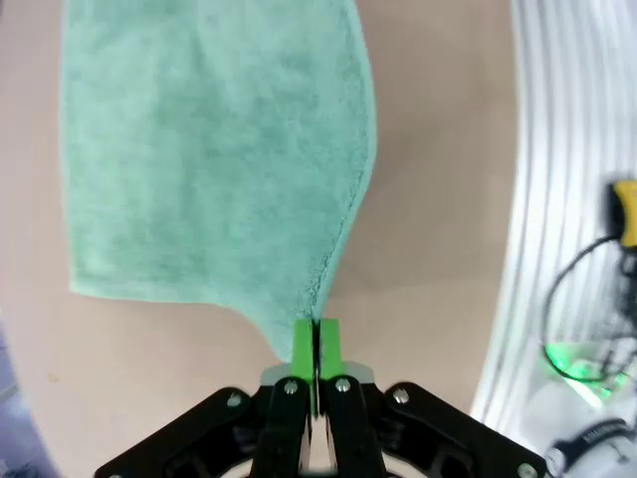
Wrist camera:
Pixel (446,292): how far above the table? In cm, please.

about 0.0 centimetres

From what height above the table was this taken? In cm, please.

about 27.4 centimetres

